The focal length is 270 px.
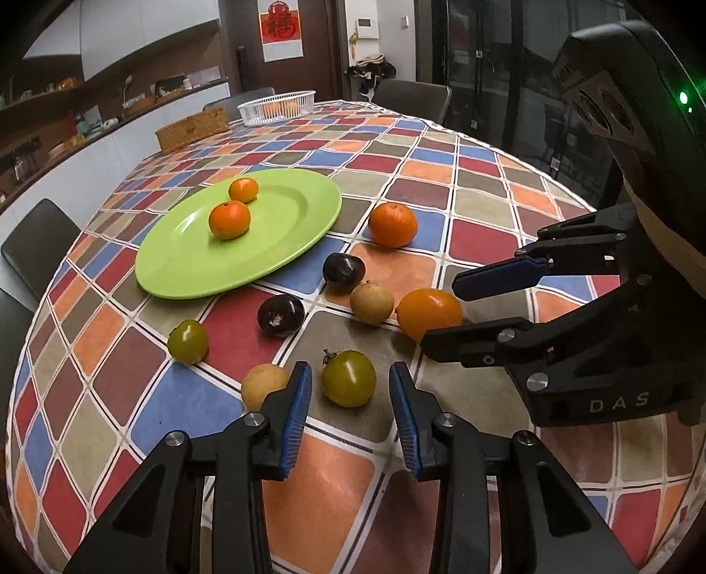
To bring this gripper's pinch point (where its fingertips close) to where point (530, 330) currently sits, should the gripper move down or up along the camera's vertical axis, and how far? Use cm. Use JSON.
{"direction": "up", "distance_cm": 2.4}

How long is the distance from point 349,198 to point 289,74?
231.1 cm

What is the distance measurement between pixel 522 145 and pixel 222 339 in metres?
1.58

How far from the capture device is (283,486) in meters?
0.11

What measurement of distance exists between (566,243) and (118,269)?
1.357 feet

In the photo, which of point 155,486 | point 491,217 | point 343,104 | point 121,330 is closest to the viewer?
point 155,486

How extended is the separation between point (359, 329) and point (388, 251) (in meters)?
0.08

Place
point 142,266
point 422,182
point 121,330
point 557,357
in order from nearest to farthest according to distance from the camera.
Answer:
point 557,357 → point 121,330 → point 142,266 → point 422,182

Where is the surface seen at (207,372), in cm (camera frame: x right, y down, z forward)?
(-9.1, 4.6, 15.1)

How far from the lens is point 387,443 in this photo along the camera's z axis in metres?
0.12

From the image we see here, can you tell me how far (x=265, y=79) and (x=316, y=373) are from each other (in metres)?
2.47

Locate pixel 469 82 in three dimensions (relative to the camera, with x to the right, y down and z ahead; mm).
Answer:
(753, -1371, 1175)

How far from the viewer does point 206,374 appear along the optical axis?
0.15 metres

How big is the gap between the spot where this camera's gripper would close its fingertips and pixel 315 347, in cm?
3.8

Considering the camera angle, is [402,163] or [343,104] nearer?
[402,163]

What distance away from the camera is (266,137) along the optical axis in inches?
20.85

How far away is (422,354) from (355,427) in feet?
0.19

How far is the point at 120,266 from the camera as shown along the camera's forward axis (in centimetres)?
24.3

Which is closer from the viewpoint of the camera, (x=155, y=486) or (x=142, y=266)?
(x=155, y=486)

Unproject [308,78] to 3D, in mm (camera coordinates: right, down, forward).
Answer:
(-358, -1907, 1744)

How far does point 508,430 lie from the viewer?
0.12 meters

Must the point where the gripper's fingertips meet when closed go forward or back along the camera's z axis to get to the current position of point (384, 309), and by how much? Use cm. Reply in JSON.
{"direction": "forward", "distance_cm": 2.5}

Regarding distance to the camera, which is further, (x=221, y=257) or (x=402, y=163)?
(x=402, y=163)

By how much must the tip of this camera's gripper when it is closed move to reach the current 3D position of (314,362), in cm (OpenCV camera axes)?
(-2.1, 0.1, 2.4)

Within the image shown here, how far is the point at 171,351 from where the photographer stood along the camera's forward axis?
0.14 meters

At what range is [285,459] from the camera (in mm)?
66

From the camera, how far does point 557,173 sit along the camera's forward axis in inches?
36.69
